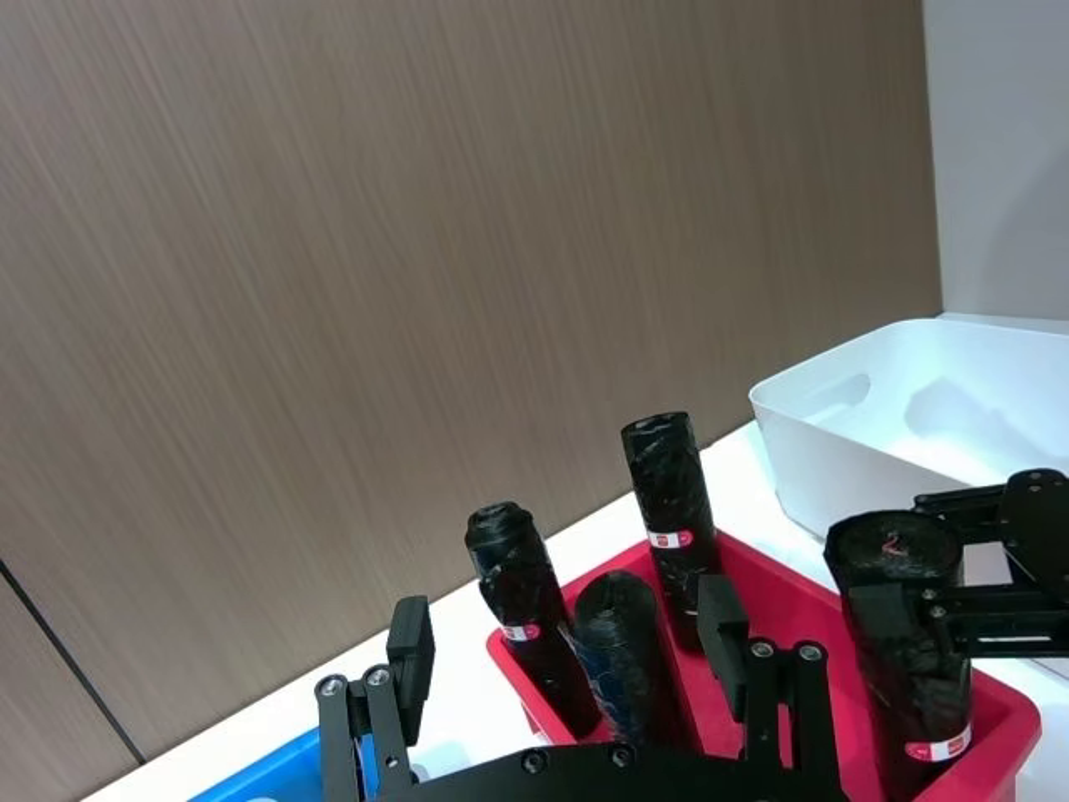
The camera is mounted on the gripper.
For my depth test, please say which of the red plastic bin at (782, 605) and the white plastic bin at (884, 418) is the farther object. The white plastic bin.
